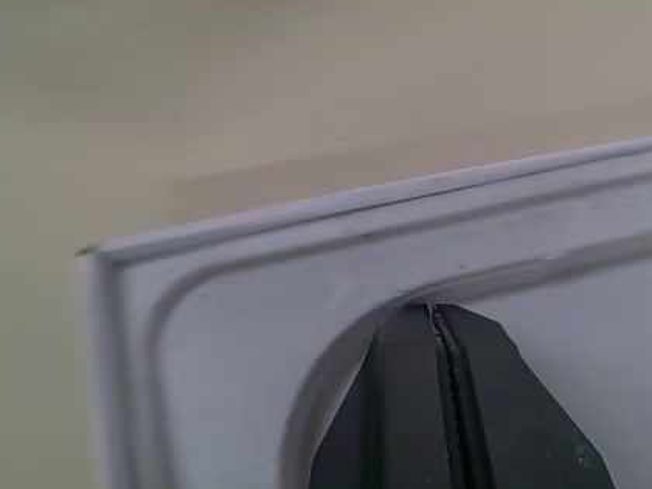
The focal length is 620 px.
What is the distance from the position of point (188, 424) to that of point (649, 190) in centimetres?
8.7

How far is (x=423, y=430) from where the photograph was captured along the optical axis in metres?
0.063

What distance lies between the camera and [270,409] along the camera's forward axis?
0.304 ft

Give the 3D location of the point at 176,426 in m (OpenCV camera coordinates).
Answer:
(-0.022, 0.027, 0.092)

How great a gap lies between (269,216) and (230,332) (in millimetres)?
20

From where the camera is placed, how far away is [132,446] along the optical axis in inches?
3.52

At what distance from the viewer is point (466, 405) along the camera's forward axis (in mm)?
66

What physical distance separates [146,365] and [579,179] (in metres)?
0.079

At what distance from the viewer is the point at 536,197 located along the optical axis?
0.104m

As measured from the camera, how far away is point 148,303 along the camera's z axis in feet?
0.326

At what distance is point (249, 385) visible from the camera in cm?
9.4

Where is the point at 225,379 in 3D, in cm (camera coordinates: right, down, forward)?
(-1.5, 2.1, 9.5)

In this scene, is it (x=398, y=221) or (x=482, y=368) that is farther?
(x=398, y=221)

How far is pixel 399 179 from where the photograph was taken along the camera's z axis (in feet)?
0.397

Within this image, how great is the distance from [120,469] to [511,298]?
65mm

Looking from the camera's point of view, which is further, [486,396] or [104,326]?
[104,326]

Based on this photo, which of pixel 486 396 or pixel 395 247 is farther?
pixel 395 247

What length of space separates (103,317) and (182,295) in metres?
0.012

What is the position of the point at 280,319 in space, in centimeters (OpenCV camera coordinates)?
(-0.7, 1.2, 9.8)

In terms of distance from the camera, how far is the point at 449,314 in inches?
3.31

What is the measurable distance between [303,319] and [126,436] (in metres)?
0.031
